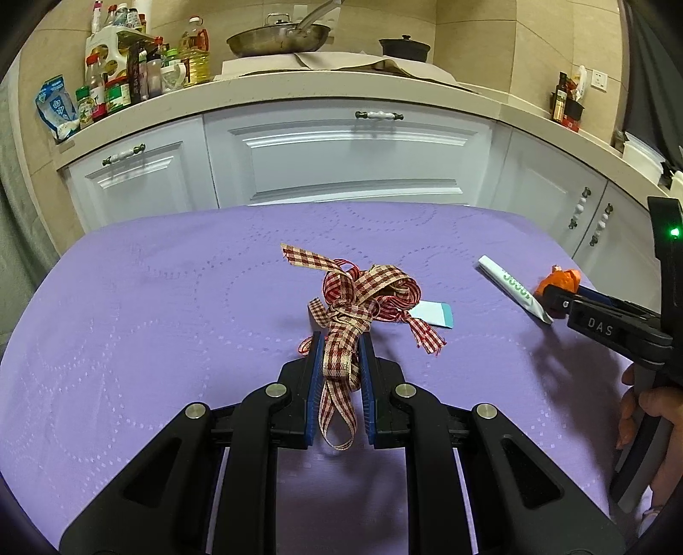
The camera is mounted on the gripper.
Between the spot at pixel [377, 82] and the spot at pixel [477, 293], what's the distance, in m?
0.52 m.

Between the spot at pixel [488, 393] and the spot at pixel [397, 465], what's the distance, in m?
0.08 m.

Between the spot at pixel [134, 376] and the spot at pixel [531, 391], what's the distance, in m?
0.29 m.

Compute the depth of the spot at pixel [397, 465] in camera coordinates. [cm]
12 cm.

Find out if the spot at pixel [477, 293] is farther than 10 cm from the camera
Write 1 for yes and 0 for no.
1

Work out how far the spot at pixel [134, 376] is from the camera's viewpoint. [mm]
139 mm.

